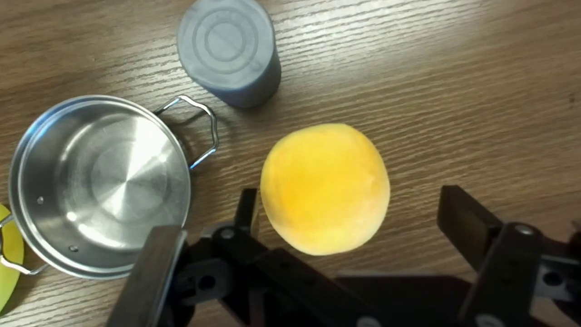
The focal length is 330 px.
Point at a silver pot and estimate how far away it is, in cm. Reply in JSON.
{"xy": [100, 180], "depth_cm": 21.1}
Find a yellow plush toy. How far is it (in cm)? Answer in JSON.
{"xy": [323, 178], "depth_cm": 15.7}
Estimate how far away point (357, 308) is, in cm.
7.4
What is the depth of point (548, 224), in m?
0.211
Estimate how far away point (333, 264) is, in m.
0.216
